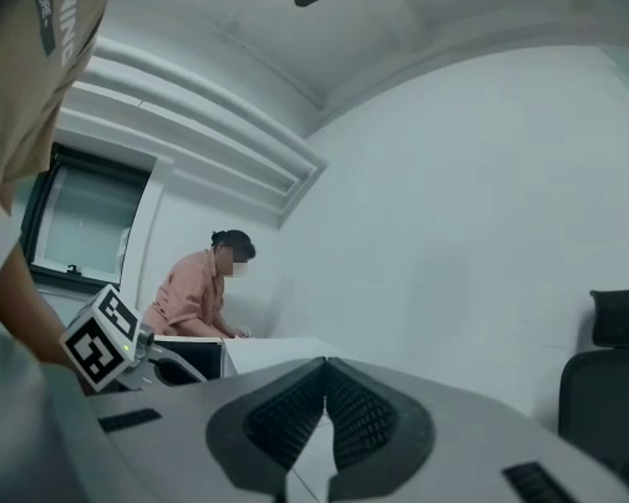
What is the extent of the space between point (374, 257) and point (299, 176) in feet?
3.12

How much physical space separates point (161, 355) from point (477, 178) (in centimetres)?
101.3

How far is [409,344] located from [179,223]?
1.43 m

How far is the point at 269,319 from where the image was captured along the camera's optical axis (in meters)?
1.35

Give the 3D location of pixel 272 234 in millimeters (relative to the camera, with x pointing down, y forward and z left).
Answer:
(-136, 1503, 341)

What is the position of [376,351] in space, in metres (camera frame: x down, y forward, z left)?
(0.423, 0.703, -0.260)

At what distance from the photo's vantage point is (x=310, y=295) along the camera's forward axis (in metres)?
1.08

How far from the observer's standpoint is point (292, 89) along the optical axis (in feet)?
5.53

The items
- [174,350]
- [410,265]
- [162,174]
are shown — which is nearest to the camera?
[174,350]

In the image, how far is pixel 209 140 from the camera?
115.3cm

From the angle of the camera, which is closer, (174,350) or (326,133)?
(174,350)

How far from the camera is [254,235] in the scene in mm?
1410

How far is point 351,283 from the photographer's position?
891 millimetres

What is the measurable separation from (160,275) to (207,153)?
910 mm

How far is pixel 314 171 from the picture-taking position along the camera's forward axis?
4.517ft

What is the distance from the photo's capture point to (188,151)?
114.0 centimetres

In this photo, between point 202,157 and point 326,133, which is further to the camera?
point 326,133

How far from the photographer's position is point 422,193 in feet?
2.38

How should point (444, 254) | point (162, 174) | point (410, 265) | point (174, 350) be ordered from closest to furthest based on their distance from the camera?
point (174, 350)
point (444, 254)
point (410, 265)
point (162, 174)

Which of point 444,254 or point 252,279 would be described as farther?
point 252,279

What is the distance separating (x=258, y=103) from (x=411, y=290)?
6.170ft

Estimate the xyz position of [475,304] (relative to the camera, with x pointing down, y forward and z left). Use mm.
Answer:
(172, 488, -535)

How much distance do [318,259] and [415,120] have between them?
961 mm
